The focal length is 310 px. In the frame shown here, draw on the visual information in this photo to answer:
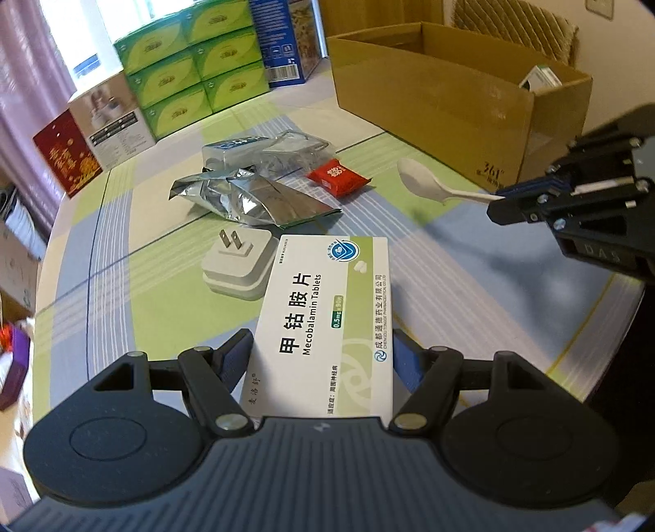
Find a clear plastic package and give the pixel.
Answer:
(270, 149)

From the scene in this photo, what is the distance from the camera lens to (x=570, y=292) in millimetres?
200

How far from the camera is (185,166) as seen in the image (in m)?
0.434

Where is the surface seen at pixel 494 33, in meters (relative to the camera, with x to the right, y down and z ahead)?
(0.506, -0.669, 0.601)

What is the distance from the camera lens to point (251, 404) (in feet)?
0.405

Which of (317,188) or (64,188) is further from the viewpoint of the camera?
(64,188)

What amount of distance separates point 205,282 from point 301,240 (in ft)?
0.450

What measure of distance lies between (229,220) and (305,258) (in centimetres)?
18.4

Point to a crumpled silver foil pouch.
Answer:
(254, 197)

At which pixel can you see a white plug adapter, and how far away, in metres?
(240, 262), 0.250 metres

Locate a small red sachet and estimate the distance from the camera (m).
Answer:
(338, 176), 0.316 m

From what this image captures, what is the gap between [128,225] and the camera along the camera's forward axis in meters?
0.367

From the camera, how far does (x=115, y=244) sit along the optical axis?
347 mm

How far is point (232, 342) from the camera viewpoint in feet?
0.417

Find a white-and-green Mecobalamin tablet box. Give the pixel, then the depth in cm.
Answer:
(328, 323), 14.9 cm

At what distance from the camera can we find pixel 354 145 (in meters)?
0.390

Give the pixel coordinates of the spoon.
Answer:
[426, 180]

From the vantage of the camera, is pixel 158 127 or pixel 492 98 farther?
pixel 158 127

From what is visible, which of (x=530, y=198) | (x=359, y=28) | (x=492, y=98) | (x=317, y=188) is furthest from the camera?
(x=359, y=28)

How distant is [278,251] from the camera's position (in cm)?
18.5

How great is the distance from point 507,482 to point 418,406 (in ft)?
0.104

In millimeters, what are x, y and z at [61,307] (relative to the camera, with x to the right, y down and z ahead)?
(-344, 62, 292)

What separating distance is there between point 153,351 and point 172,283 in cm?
7.7
